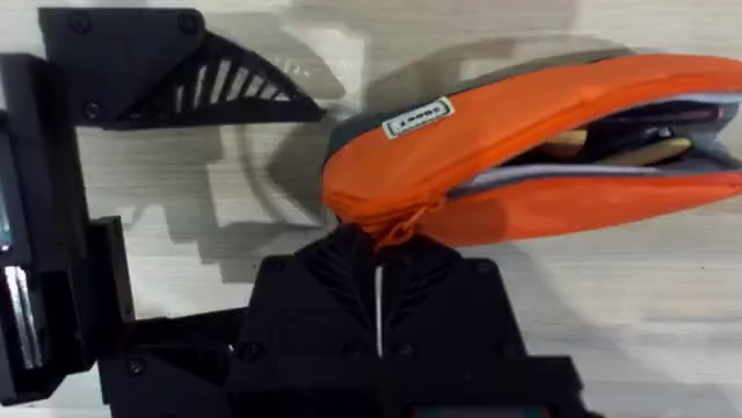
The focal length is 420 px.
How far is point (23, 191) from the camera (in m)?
0.137
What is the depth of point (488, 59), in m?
0.261
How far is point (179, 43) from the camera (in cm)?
15.5
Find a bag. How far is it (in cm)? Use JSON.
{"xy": [452, 170], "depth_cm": 19.1}
